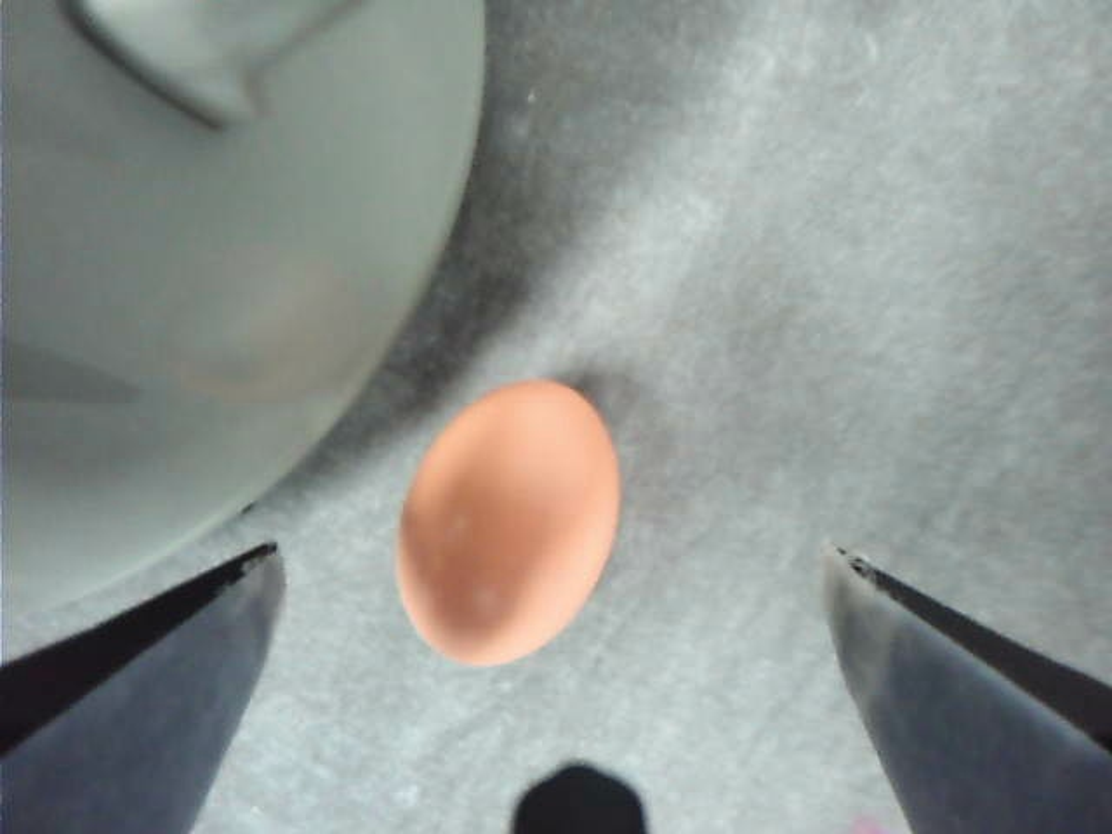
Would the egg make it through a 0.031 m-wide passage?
no
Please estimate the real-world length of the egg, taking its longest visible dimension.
approx. 0.059 m
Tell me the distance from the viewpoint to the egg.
approx. 0.148 m
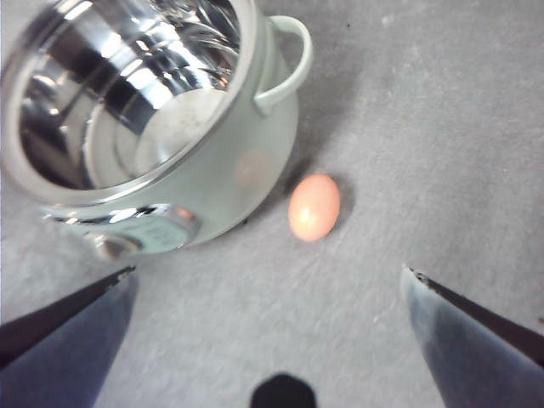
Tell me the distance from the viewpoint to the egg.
approx. 0.315 m
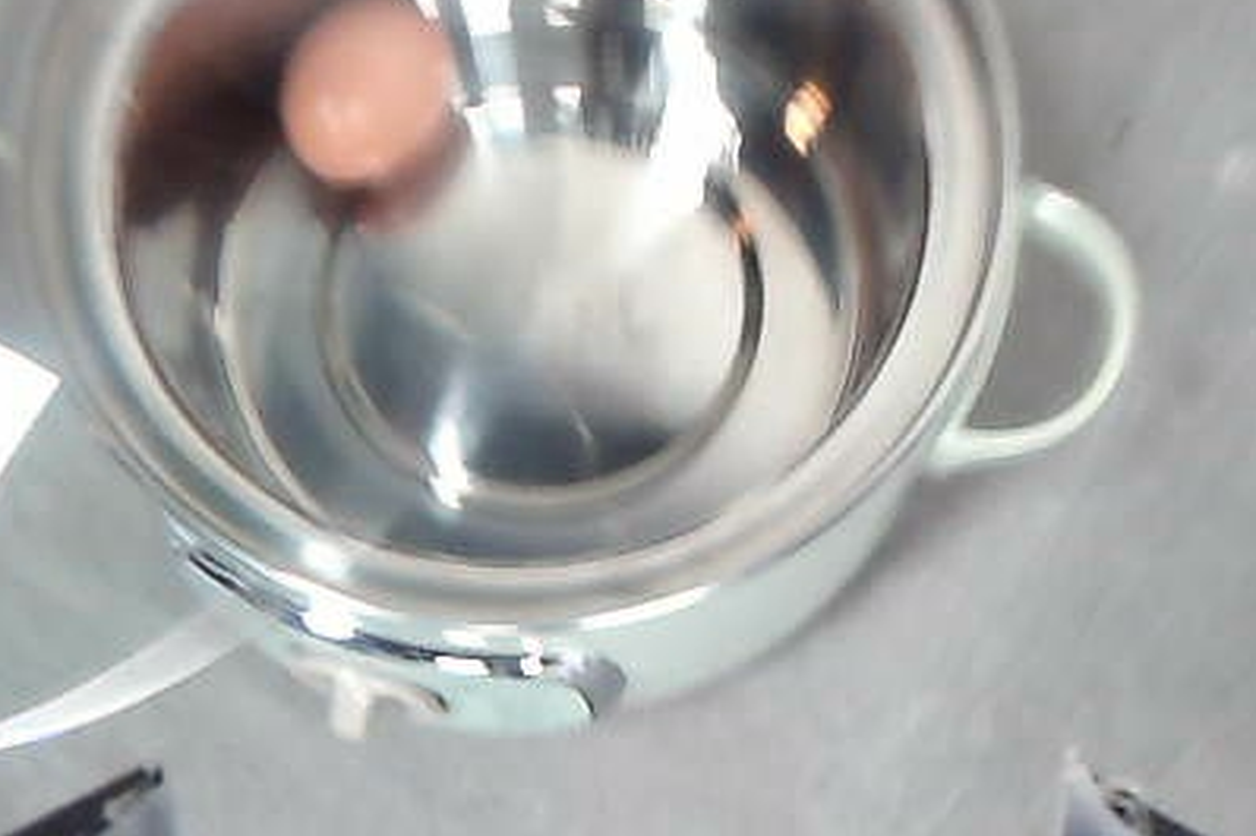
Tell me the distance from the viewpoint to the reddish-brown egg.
approx. 0.397 m
